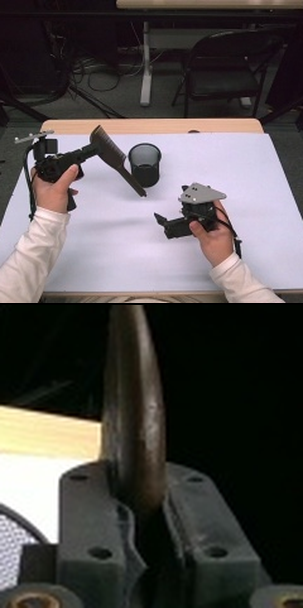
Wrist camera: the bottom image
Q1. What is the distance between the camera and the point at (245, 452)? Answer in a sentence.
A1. The camera is separated from the point at (245, 452) by 142.2 cm.

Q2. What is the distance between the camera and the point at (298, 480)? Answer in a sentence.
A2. The camera is separated from the point at (298, 480) by 134.3 cm.

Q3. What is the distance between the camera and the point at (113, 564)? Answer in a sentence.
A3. The camera is separated from the point at (113, 564) by 8.1 cm.

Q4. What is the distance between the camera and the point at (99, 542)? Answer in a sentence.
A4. The camera is separated from the point at (99, 542) by 8.7 cm.

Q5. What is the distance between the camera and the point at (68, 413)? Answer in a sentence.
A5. The camera is separated from the point at (68, 413) by 163.4 cm.

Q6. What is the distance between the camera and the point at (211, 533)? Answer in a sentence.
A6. The camera is separated from the point at (211, 533) by 9.1 cm.

